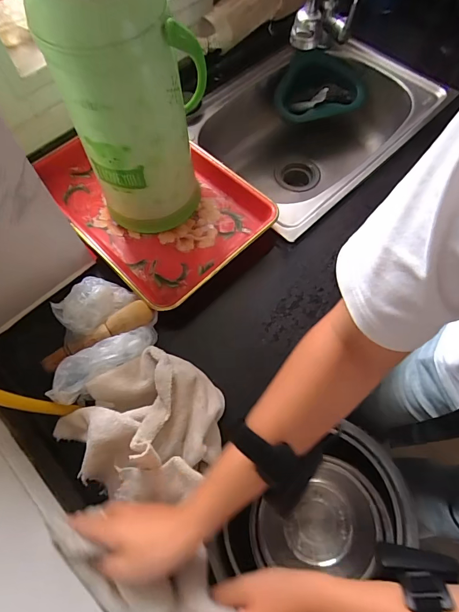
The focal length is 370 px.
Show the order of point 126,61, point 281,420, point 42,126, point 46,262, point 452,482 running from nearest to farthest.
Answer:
point 281,420 < point 126,61 < point 46,262 < point 42,126 < point 452,482

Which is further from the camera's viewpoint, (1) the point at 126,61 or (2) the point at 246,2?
(2) the point at 246,2

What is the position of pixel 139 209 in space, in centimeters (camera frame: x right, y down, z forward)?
(-14.2, -15.2, 58.1)

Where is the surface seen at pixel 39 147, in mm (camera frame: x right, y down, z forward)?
(-342, -286, 666)

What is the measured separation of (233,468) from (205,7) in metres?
0.824

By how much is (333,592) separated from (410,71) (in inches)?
39.85

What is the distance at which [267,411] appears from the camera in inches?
12.94

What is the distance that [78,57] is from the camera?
0.379m

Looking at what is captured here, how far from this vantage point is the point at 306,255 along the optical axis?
604 millimetres

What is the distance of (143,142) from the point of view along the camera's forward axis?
0.482m

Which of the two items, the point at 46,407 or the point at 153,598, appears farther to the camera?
the point at 46,407

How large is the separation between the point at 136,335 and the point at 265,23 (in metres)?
0.682

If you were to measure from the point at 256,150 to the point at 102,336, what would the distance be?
2.038 feet

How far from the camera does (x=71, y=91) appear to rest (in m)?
0.416

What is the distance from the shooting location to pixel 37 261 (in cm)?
55.1

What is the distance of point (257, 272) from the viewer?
0.615m

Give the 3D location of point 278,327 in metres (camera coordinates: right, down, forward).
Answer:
(0.073, 0.033, 0.556)

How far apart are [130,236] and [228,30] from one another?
447 mm

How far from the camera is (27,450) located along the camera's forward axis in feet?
1.457

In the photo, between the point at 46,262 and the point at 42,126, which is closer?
the point at 46,262

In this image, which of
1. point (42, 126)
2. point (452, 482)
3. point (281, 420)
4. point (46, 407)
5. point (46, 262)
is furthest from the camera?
point (452, 482)

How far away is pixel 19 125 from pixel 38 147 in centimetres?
4.3

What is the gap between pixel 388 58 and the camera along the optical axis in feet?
2.787
